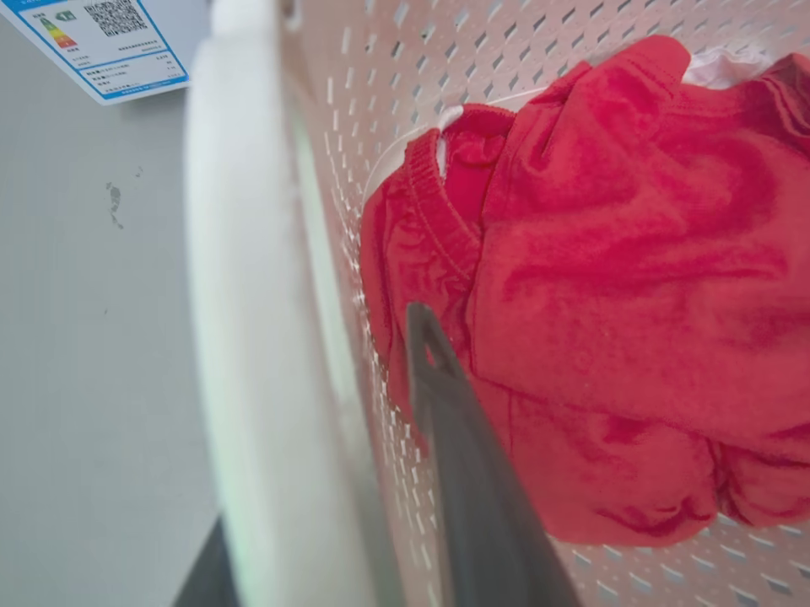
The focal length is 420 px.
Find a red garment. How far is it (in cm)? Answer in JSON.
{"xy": [651, 251], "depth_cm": 18.9}
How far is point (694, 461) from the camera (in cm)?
17.4
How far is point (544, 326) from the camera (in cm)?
18.2
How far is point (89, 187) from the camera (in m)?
0.38
